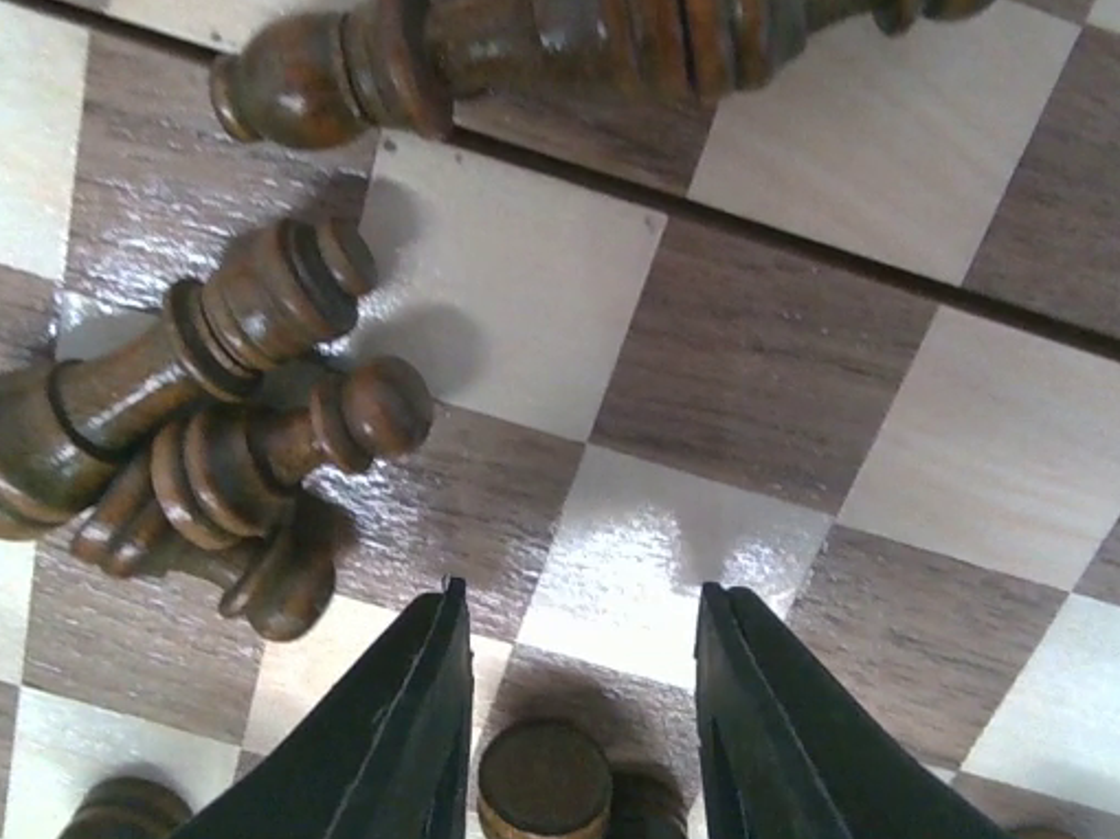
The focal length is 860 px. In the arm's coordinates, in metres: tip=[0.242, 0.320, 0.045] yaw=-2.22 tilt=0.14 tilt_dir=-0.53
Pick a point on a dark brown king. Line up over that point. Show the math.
Dark brown king: pixel (31, 442)
Going straight down, the gripper lands at: (583, 581)
Offset right in the image ≈ -0.055 m
Offset up in the image ≈ 0.026 m
Image right, in the arm's axes = (cos(yaw), sin(yaw)) = (cos(-2.22), sin(-2.22)) = (-0.605, -0.797)
Image up, in the arm's axes = (-sin(yaw), cos(yaw)) = (0.797, -0.605)
Move = offset right × image right + offset up × image up = -0.055 × (-0.605, -0.797) + 0.026 × (0.797, -0.605) = (0.054, 0.028) m
Target = tip + move = (0.242, 0.320) + (0.054, 0.028) = (0.296, 0.348) m
Length of the move = √(0.054² + 0.028²) = 0.061 m
Already lined up (within 0.02 m)? 0.061 ≥ 0.02, so no
